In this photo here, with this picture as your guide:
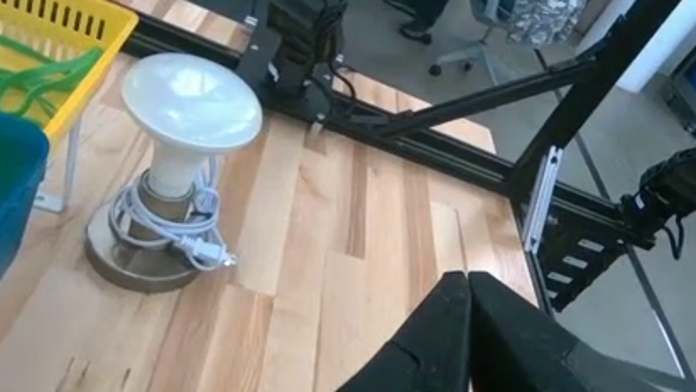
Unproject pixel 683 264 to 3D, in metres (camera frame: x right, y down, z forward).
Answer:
(1.811, 0.371, 2.740)

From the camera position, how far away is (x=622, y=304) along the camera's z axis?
226.0 cm

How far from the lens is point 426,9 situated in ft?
10.704

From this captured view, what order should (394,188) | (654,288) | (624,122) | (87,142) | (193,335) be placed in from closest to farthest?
(193,335) < (87,142) < (394,188) < (654,288) < (624,122)

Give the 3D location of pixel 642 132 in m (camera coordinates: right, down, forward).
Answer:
(2.242, -0.485, 3.908)

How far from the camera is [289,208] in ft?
2.002

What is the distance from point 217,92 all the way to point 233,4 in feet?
7.536

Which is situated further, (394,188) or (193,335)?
(394,188)

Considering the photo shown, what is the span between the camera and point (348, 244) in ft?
1.983

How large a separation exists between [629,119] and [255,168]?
13.515ft

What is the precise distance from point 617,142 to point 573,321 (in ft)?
6.452

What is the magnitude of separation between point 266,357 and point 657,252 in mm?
2860

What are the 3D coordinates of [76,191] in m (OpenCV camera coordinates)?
(-0.239, -0.004, 0.521)

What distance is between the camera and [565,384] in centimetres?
6.0

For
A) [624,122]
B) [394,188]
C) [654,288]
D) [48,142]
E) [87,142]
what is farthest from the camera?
[624,122]

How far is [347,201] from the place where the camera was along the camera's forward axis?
65.5 cm

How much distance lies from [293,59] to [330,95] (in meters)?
0.069

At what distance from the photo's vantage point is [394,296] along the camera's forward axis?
1.875 feet

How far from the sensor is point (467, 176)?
0.795 meters

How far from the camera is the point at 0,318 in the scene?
0.414m

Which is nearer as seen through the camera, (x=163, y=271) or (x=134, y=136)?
(x=163, y=271)

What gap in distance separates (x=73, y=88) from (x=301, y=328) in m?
0.262

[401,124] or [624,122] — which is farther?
[624,122]
